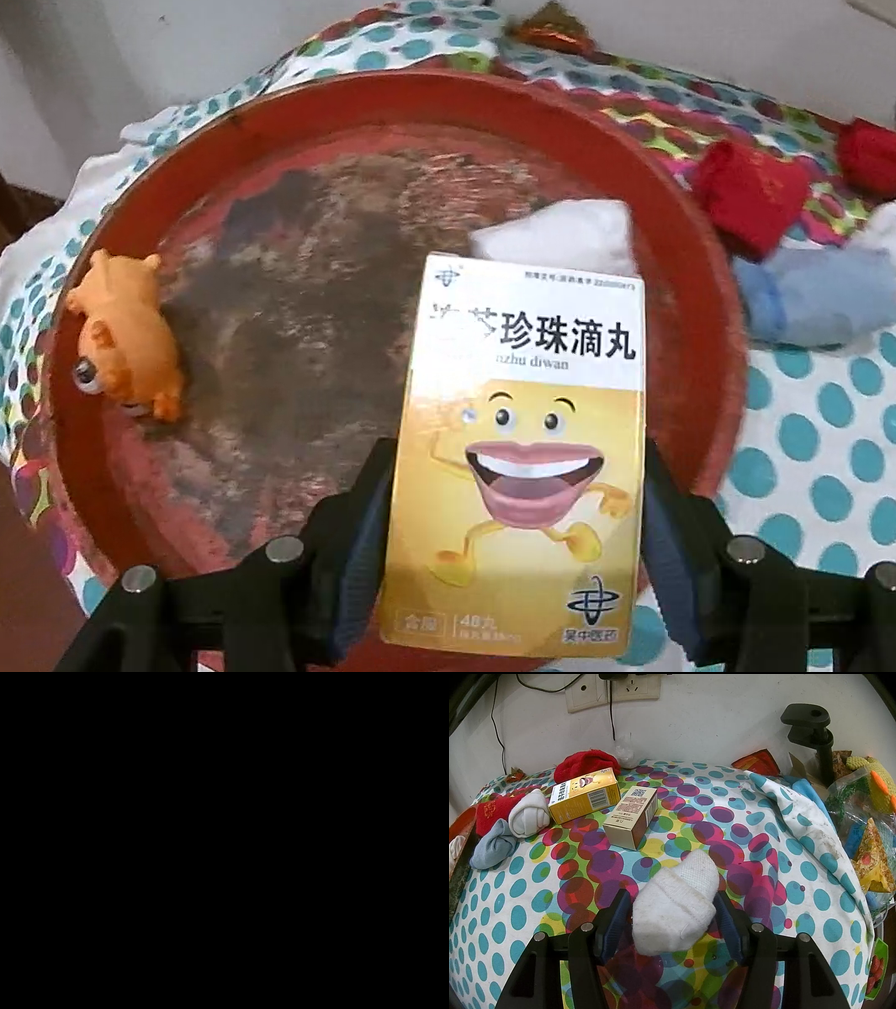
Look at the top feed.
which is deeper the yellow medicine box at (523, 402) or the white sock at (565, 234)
The white sock.

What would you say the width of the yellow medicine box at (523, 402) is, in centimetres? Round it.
5 centimetres.

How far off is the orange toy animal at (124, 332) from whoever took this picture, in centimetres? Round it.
16 centimetres.

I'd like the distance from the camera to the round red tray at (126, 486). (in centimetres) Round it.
17 centimetres.

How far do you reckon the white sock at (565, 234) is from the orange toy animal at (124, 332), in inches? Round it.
7 inches.

